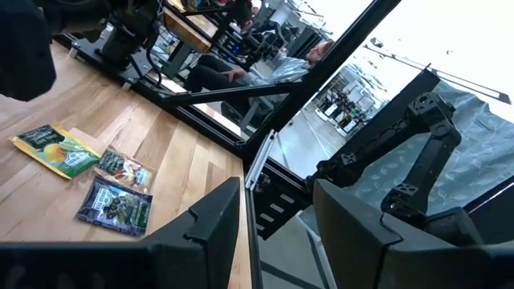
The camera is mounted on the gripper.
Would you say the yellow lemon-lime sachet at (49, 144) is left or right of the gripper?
Left
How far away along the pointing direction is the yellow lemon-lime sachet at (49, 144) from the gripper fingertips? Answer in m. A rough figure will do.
0.20 metres
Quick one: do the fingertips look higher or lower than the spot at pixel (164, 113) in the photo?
Lower
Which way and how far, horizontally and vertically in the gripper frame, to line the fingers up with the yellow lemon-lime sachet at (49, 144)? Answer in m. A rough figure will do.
0.27 metres to the left; 0.05 metres down
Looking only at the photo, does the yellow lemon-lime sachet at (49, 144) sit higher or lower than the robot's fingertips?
Higher
